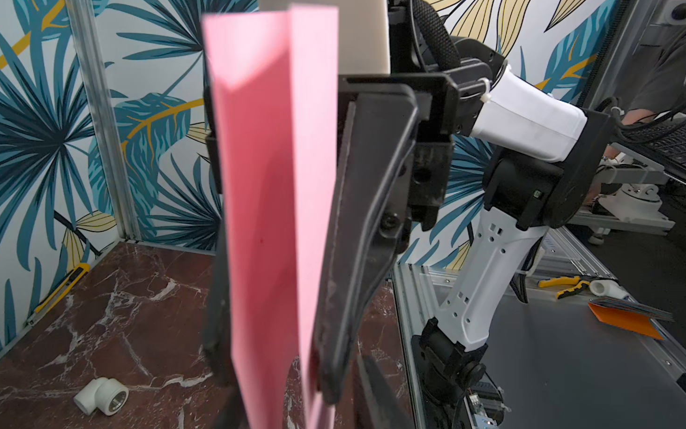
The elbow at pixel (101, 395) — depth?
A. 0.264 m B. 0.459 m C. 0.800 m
B

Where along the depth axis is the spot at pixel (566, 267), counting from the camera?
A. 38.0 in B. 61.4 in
A

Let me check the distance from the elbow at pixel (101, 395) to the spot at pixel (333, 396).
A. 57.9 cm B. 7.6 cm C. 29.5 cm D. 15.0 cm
A

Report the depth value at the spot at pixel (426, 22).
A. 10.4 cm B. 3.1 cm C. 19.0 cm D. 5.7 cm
C

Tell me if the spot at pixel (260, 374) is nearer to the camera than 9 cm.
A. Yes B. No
A

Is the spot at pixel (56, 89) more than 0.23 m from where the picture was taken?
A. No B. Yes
B

